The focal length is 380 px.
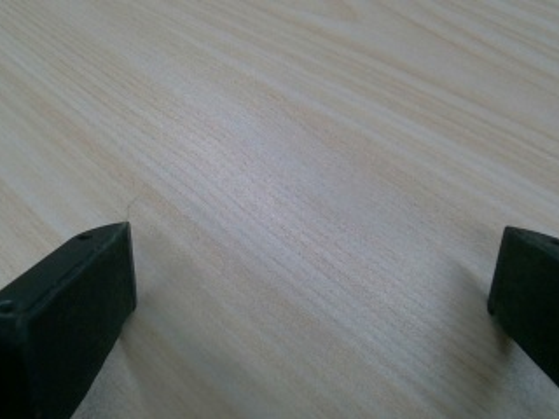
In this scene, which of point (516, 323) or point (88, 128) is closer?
point (516, 323)

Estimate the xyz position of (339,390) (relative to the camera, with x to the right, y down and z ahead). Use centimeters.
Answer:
(1.4, 4.3, 8.9)

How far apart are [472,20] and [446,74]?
34mm

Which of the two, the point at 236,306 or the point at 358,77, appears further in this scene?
the point at 358,77

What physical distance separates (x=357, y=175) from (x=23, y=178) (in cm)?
10.3

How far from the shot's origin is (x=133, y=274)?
0.306ft

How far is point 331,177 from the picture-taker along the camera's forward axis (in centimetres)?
11.7

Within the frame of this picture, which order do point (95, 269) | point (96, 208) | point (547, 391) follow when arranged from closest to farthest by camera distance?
point (95, 269) < point (547, 391) < point (96, 208)

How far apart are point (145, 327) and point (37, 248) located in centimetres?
4.0

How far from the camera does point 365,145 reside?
122 mm

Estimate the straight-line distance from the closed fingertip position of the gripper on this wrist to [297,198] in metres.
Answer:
0.01

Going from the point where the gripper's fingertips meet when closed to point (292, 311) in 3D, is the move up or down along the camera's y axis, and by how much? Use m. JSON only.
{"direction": "down", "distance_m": 0.020}

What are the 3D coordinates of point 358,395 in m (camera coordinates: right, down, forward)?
(0.019, 0.044, 0.089)

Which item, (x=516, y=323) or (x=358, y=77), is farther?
(x=358, y=77)

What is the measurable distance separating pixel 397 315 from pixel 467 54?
103 mm

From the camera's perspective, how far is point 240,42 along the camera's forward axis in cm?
14.3

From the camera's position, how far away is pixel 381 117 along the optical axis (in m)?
0.13

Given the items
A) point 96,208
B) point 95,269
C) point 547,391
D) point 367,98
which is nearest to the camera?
point 95,269

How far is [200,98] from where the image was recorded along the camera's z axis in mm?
130

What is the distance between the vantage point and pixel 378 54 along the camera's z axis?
0.463ft

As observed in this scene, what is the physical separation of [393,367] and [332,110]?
0.08 m

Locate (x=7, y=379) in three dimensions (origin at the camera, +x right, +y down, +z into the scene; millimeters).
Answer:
(-35, 22, 48)

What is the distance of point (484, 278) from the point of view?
0.10 meters

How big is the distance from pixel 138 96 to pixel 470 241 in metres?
0.12

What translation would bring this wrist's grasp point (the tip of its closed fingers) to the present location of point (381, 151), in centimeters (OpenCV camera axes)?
(2.5, -2.5, 0.9)

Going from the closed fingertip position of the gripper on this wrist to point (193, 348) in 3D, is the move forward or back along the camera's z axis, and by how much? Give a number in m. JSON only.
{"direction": "back", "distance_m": 0.019}

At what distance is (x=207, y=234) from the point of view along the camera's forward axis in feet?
0.35
